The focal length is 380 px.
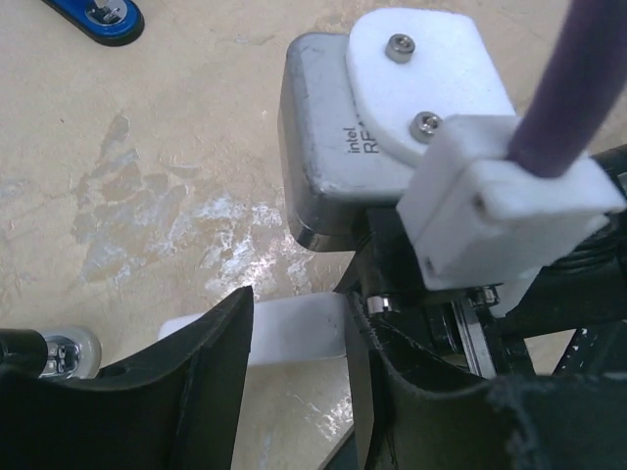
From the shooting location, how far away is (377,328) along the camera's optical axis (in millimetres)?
103

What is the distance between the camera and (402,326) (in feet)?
0.354

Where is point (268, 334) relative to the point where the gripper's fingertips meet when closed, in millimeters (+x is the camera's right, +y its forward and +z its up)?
(-14, 18, -18)

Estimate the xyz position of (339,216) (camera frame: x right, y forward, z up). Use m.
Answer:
(0.003, 0.068, 0.004)

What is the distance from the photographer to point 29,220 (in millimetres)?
233

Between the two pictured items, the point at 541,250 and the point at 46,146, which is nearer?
the point at 541,250

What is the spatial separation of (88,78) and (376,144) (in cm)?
28.0

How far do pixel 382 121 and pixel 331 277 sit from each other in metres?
0.188

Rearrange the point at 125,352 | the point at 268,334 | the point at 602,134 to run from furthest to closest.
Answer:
the point at 602,134 → the point at 125,352 → the point at 268,334

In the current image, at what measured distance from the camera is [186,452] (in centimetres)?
7.2

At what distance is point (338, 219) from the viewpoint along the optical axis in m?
0.069

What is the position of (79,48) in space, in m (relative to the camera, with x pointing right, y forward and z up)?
(-0.173, 0.272, 0.137)

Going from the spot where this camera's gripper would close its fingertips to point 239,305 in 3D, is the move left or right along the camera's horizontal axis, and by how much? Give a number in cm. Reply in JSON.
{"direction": "left", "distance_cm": 1.8}

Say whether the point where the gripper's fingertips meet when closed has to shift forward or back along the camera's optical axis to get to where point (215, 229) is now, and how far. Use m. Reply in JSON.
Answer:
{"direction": "forward", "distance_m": 0.099}

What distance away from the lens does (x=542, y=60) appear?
1.083 feet

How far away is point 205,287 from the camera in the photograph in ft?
0.775

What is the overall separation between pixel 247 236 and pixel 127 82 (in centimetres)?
14.3

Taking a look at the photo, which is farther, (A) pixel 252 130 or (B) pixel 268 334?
(A) pixel 252 130

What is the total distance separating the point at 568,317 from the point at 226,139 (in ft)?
0.743

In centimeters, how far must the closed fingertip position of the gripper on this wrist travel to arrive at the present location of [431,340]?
5.8

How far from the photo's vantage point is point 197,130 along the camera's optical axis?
266mm

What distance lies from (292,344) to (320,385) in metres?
0.080

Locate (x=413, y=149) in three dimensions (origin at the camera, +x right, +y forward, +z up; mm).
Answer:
(16, 66, 15)

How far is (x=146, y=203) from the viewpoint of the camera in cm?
24.6

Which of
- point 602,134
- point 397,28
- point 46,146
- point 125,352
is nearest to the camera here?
point 397,28

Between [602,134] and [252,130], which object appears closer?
[252,130]

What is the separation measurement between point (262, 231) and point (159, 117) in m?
0.109
